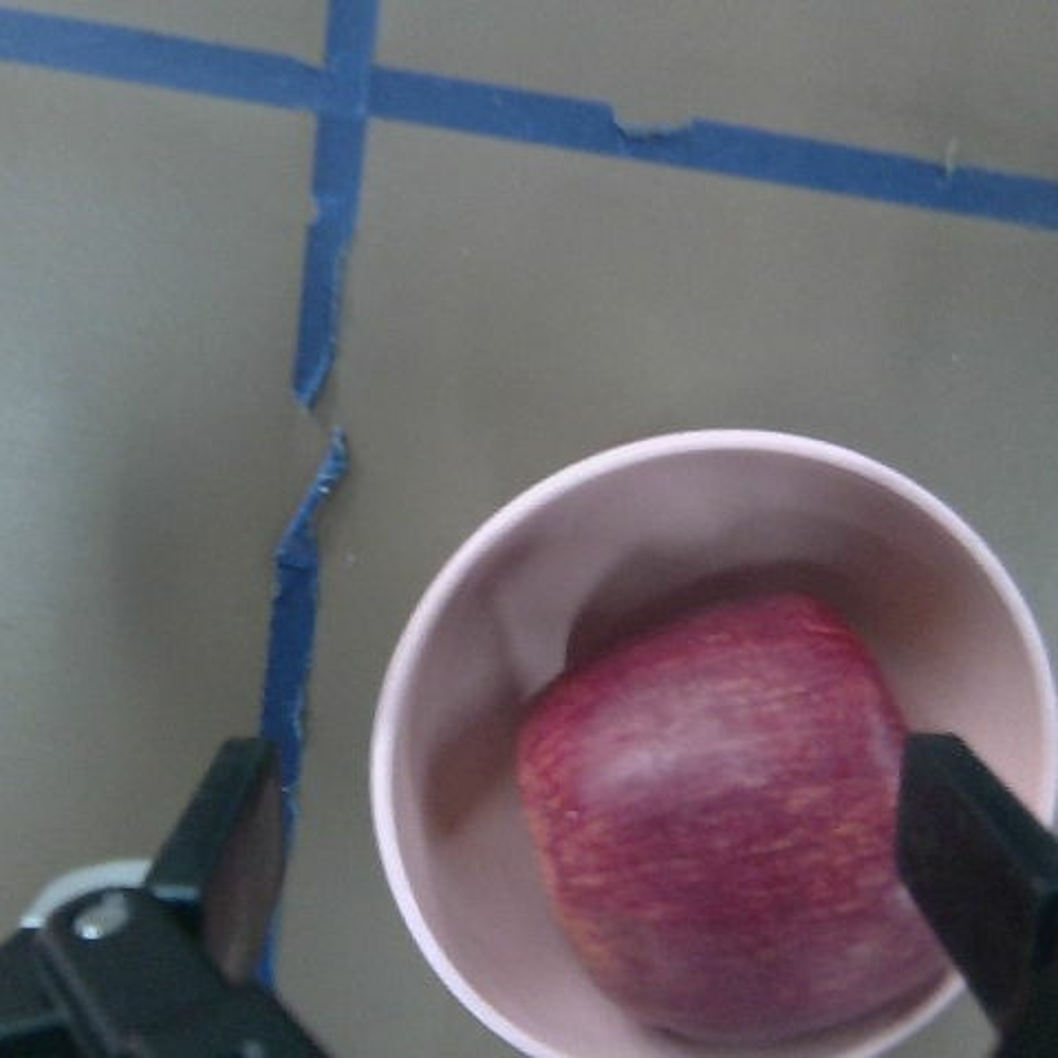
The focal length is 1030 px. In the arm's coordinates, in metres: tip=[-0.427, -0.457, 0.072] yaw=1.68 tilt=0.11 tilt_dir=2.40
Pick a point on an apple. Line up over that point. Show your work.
Apple: pixel (710, 761)
Where the gripper would land: (569, 728)
Gap right in the image ~ 0.024 m
Gap up in the image ~ -0.004 m
Image right, in the arm's axes = (cos(yaw), sin(yaw)) = (cos(1.68), sin(1.68)) = (-0.109, 0.994)
Image up, in the arm's axes = (-sin(yaw), cos(yaw)) = (-0.994, -0.109)
Move = gap right * image right + gap up * image up = 0.024 * (-0.109, 0.994) + (-0.004) * (-0.994, -0.109) = (0.001, 0.024) m
Target = tip + move = (-0.427, -0.457) + (0.001, 0.024) = (-0.426, -0.433) m
Length of the move = sqrt(0.001**2 + 0.024**2) = 0.024 m
Already lined up (within 0.02 m)? 0.024 >= 0.02, so no
